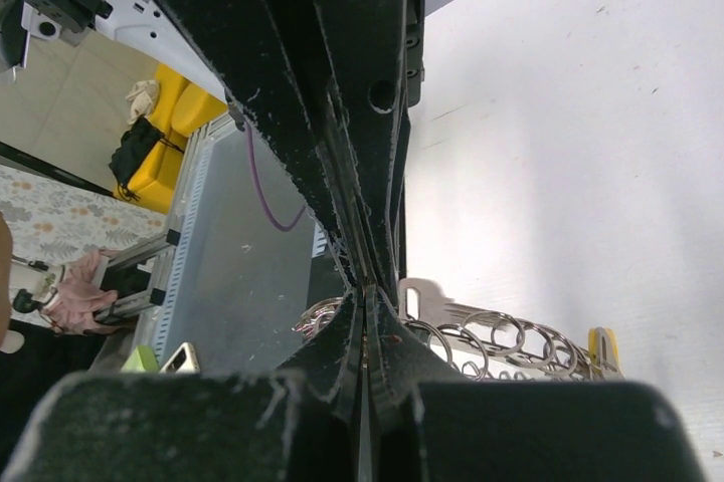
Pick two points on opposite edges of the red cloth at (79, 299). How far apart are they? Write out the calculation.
Real span ≈ 16.2 cm
Edges: (79, 259), (79, 333)
Apparent span = 333 - 259 = 74 px
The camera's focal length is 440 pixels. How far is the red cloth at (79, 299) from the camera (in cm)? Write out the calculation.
Distance from the camera = focal length · real span / apparent span = 440 · 16.2 / 74 = 96.3 cm
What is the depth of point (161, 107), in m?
2.49
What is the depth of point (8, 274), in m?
0.86
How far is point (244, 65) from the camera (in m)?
0.11
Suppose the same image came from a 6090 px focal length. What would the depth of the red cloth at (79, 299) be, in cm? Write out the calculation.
Distance from the camera = focal length · real span / apparent span = 6090 · 16.2 / 74 = 1333.2 cm
